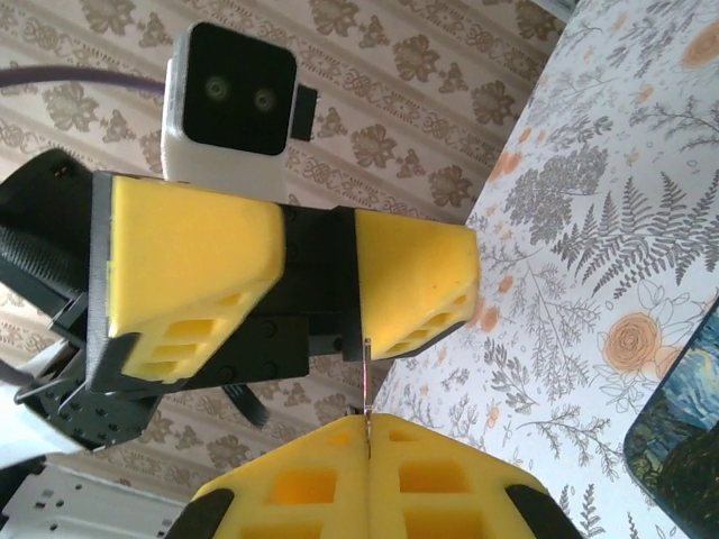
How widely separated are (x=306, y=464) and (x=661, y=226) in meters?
0.317

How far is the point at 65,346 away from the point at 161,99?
468mm

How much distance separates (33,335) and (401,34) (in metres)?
0.717

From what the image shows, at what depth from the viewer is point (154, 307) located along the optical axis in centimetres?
8.4

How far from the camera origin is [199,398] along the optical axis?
2.350 feet

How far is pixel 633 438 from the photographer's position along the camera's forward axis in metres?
0.171

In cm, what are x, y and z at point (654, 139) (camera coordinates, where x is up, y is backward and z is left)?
(10.1, -33.7, -22.7)

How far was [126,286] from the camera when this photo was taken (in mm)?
85

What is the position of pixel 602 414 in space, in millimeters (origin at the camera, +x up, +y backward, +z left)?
(-93, -278, -154)

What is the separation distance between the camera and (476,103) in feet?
2.218

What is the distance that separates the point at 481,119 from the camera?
2.238 ft

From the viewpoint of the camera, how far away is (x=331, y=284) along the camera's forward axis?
0.592 ft

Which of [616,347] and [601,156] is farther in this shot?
[601,156]

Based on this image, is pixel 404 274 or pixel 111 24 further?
pixel 111 24

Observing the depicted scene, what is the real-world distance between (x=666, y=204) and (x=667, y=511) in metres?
0.225

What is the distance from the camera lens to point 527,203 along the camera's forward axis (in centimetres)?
48.0

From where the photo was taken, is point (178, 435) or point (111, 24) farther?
point (178, 435)

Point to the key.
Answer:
[365,377]
